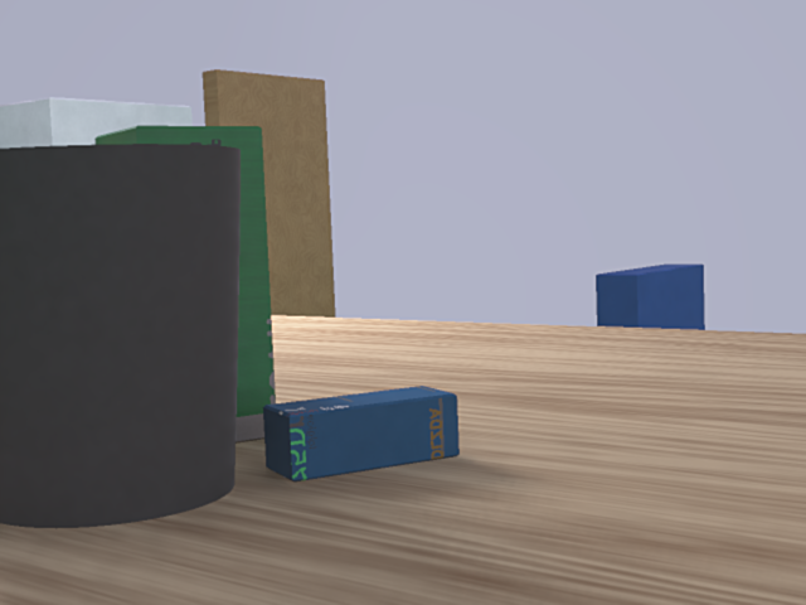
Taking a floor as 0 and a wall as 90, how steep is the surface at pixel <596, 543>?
0 degrees
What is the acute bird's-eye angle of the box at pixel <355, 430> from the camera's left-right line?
27 degrees
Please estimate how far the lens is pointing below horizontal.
5 degrees
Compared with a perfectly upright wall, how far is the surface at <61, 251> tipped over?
4 degrees
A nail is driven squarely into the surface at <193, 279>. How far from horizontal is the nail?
4 degrees
